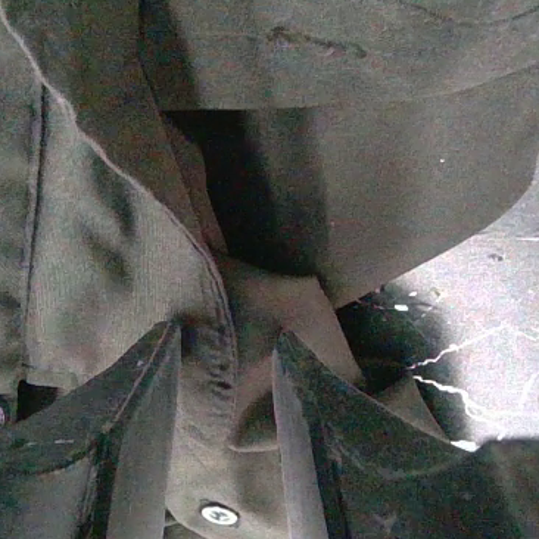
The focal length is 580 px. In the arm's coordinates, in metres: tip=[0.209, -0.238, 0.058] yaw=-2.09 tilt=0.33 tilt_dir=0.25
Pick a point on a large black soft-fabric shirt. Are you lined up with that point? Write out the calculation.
Large black soft-fabric shirt: at (67, 203)
Where the gripper would land: (223, 339)
Offset right in the picture: about -0.033 m
Offset up in the picture: about 0.040 m
Picture right, in the arm's axes = (cos(yaw), sin(yaw)) = (cos(-2.09), sin(-2.09)) = (-0.496, -0.868)
Picture up, in the arm's axes = (-sin(yaw), cos(yaw)) = (0.868, -0.496)
Move = offset right * picture right + offset up * picture up = -0.033 * (-0.496, -0.868) + 0.040 * (0.868, -0.496) = (0.051, 0.009) m
New position = tip + move = (0.209, -0.238) + (0.051, 0.009) = (0.260, -0.229) m
Distance to move = sqrt(0.051^2 + 0.009^2) = 0.052 m
Lined up (within 0.02 m)? 0.052 >= 0.02, so no
